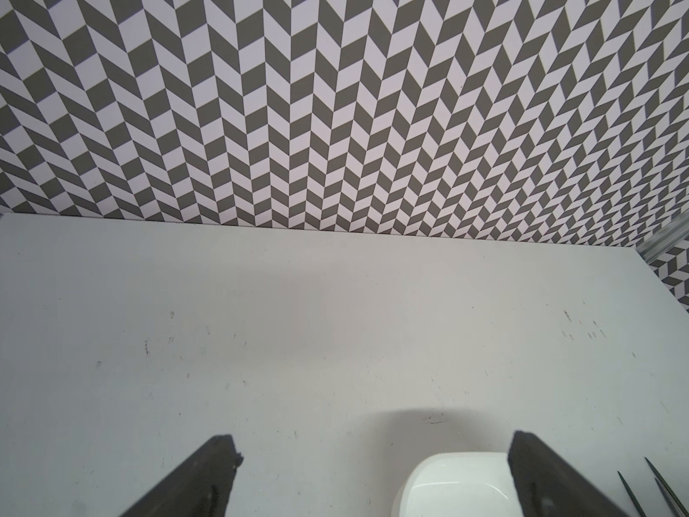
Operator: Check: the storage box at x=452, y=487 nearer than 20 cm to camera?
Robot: No
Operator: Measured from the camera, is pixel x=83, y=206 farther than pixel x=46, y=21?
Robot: Yes
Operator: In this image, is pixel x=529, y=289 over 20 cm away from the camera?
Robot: Yes
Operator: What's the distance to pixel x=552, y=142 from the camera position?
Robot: 44.8 cm
